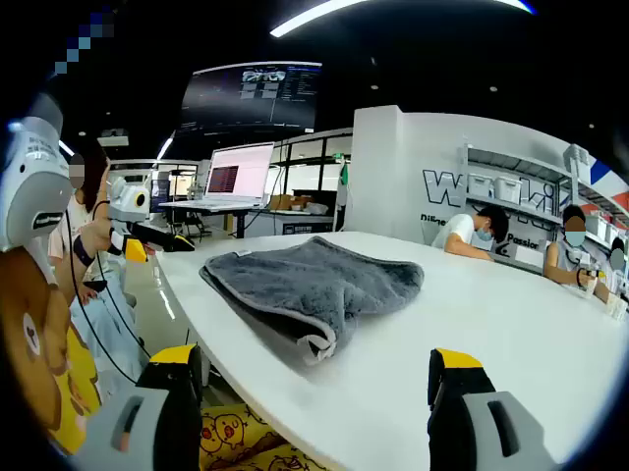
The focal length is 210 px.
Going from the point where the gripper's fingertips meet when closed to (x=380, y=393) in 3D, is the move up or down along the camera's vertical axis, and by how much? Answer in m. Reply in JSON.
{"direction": "down", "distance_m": 0.066}

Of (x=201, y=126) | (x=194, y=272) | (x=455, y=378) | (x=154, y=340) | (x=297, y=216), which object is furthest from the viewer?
(x=297, y=216)

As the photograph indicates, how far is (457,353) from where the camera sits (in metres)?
0.08

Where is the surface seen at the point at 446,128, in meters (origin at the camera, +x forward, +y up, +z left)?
(2.119, 1.762, -1.850)

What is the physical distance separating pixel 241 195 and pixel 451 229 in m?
1.20

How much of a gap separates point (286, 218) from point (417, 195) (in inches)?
69.41

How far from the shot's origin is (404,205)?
2631 millimetres

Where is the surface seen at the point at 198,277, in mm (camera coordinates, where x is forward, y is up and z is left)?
(344, -48, 223)

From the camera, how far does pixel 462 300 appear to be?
33.9cm

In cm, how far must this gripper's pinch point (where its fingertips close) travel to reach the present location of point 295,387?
6.7

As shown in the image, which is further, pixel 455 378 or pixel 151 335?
pixel 151 335

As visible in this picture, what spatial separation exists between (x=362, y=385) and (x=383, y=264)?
0.32 m

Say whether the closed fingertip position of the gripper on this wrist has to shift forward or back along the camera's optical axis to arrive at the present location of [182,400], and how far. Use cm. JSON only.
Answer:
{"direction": "back", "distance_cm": 7.8}

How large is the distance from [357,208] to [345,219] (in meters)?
0.25

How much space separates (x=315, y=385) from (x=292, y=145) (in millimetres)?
5022

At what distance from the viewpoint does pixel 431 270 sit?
55.9 cm

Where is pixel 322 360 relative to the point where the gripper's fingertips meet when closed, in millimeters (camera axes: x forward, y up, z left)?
(55, -51, 5)

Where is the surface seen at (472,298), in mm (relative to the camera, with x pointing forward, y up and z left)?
(346, -102, -336)

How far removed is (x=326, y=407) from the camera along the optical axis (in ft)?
0.41

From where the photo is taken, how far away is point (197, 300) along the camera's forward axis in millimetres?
261

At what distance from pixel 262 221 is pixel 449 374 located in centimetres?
259.9

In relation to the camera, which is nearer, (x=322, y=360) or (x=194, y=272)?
(x=322, y=360)

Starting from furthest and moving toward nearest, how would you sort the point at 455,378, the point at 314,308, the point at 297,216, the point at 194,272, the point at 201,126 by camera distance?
1. the point at 297,216
2. the point at 201,126
3. the point at 194,272
4. the point at 314,308
5. the point at 455,378

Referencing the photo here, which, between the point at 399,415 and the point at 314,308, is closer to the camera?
the point at 399,415

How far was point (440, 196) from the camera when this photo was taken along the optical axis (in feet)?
7.65

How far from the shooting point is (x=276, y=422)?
4.34 inches

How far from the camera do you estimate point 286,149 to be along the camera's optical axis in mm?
4514
